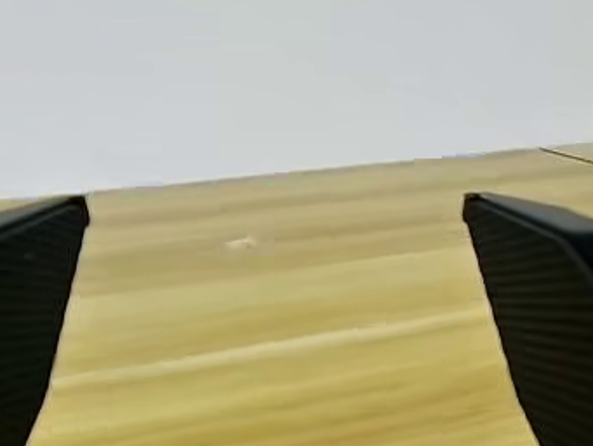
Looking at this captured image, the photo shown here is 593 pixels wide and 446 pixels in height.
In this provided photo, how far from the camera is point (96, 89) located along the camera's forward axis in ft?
2.151

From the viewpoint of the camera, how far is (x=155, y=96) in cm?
67.7

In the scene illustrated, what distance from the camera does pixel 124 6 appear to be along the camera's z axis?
2.071 ft

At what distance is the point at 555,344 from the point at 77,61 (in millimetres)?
683

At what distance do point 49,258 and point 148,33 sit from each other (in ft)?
2.096

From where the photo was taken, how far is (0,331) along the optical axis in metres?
0.067

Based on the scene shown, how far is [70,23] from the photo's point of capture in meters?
0.623

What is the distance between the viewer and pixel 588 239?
7.3cm

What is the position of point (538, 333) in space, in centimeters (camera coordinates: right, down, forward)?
(3.4, 1.5, 8.1)

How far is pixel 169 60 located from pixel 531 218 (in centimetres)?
65.4

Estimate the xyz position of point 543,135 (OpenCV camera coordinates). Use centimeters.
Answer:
(37.3, -13.7, 85.3)

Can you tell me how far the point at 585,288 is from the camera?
0.069 meters

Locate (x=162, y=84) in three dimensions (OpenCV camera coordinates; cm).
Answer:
(-17.8, -18.5, 67.4)

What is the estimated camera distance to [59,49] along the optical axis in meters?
0.630

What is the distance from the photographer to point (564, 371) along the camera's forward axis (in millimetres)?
75
